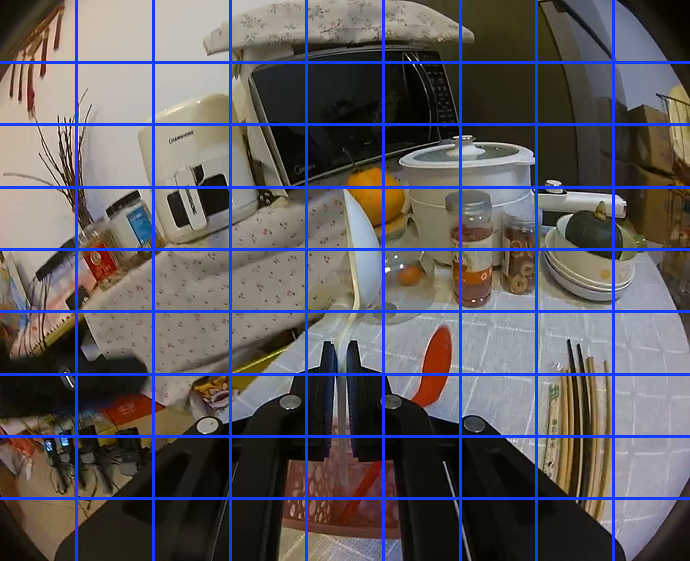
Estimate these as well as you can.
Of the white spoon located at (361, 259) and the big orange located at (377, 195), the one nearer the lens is the white spoon.
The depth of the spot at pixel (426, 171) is thirty-three centimetres.
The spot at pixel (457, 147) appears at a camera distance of thirty-six centimetres.
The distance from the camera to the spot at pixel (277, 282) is fifty-six centimetres.
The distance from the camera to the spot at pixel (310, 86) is thirty-eight centimetres.
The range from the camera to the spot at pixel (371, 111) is forty-four centimetres.
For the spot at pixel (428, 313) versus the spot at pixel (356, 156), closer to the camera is the spot at pixel (428, 313).
